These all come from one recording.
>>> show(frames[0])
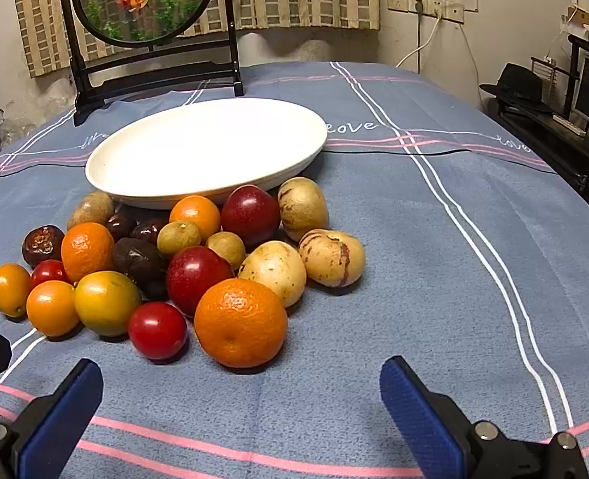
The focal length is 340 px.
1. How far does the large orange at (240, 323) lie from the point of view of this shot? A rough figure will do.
By my estimate, the large orange at (240, 323) is 14 cm from the camera.
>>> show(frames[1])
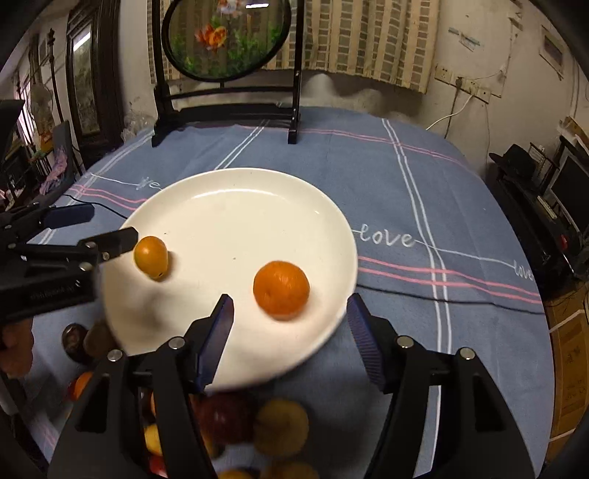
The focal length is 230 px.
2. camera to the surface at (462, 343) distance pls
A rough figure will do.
The camera sees the surface at (462, 343) at a depth of 16 cm.
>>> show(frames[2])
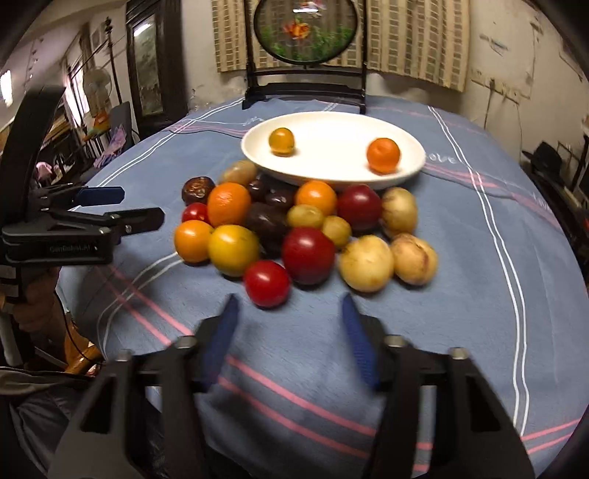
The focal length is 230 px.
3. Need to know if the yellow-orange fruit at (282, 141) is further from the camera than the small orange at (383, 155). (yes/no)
Yes
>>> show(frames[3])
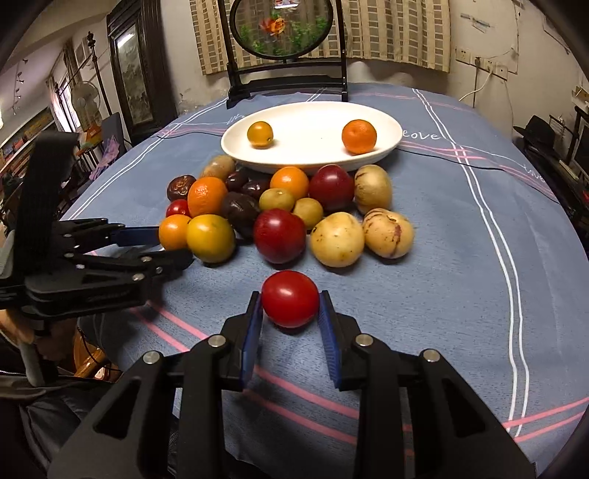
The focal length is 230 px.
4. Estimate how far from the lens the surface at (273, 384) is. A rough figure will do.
Looking through the camera, the surface at (273, 384) is about 10 cm away.
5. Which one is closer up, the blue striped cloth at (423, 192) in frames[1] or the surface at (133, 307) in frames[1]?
In the depth comparison of the blue striped cloth at (423, 192) in frames[1] and the surface at (133, 307) in frames[1], the closer one is the surface at (133, 307) in frames[1].
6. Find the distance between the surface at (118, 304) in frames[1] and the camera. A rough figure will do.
The surface at (118, 304) in frames[1] lies at roughly 16 cm from the camera.
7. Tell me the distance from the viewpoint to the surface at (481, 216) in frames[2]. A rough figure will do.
The surface at (481, 216) in frames[2] appears at a camera distance of 21 cm.
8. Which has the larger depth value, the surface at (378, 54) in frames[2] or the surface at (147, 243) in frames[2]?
Comparing how far the surface at (378, 54) in frames[2] and the surface at (147, 243) in frames[2] are from the camera, the farther is the surface at (378, 54) in frames[2].
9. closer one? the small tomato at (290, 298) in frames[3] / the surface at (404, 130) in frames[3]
Comparing the small tomato at (290, 298) in frames[3] with the surface at (404, 130) in frames[3], the nearer to the camera is the small tomato at (290, 298) in frames[3].
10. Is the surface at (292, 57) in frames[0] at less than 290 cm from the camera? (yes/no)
Yes
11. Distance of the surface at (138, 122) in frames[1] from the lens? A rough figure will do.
The surface at (138, 122) in frames[1] is at a depth of 110 cm.
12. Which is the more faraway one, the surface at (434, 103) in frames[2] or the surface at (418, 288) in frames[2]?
Of the surface at (434, 103) in frames[2] and the surface at (418, 288) in frames[2], the more distant from the viewpoint is the surface at (434, 103) in frames[2].
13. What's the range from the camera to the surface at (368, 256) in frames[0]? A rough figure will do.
Measured from the camera, the surface at (368, 256) in frames[0] is 23 cm away.
